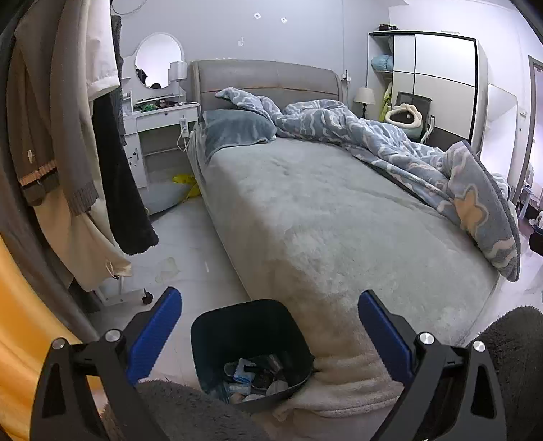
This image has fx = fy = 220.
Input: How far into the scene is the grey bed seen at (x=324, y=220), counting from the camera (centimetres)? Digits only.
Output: 47.6
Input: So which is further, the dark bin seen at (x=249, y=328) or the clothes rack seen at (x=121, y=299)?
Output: clothes rack
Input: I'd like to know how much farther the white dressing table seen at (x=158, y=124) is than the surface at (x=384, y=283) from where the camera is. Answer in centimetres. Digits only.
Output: 106.0
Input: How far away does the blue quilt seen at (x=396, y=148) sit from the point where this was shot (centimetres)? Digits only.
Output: 82.1
